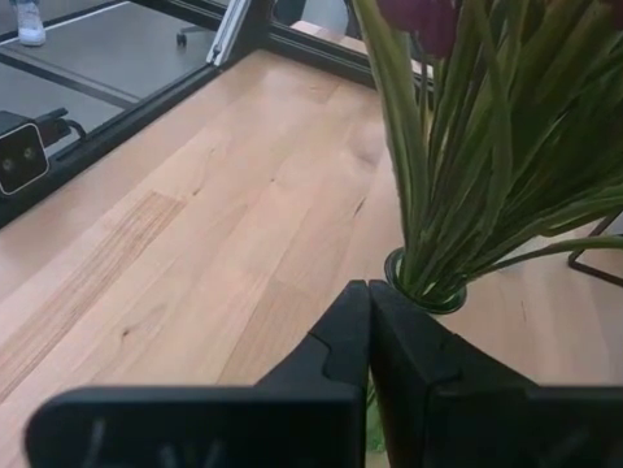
Along the camera's viewing axis, the spot at pixel [584, 334] is 34.3cm out.
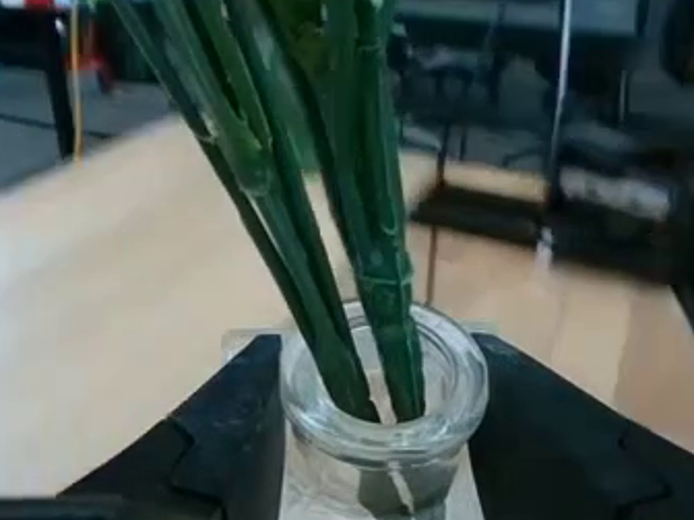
Along the camera's viewing axis, the spot at pixel [73, 382] is 44.0cm out.
